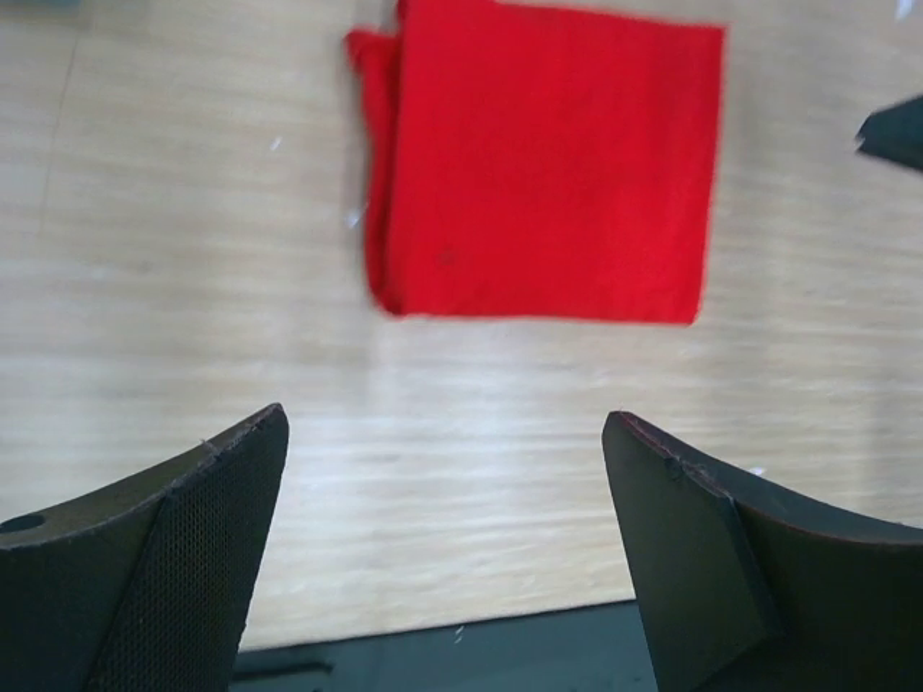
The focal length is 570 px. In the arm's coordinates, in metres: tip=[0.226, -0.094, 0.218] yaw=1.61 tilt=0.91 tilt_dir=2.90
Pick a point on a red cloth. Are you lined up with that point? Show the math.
Red cloth: at (542, 136)
Where the gripper would land, going straight down: (338, 372)
Offset right in the image: about 0.123 m
Offset up in the image: about 0.147 m
Image right, in the arm's axes = (cos(yaw), sin(yaw)) = (cos(1.61), sin(1.61)) = (-0.039, 0.999)
Image up, in the arm's axes = (-sin(yaw), cos(yaw)) = (-0.999, -0.039)
Move = offset right * image right + offset up * image up = 0.123 * (-0.039, 0.999) + 0.147 * (-0.999, -0.039) = (-0.152, 0.117) m
New position = tip + move = (0.226, -0.094) + (-0.152, 0.117) = (0.074, 0.023) m
Length of the move = sqrt((-0.152)^2 + 0.117^2) = 0.192 m
Lined up (within 0.02 m)? 0.192 >= 0.02, so no
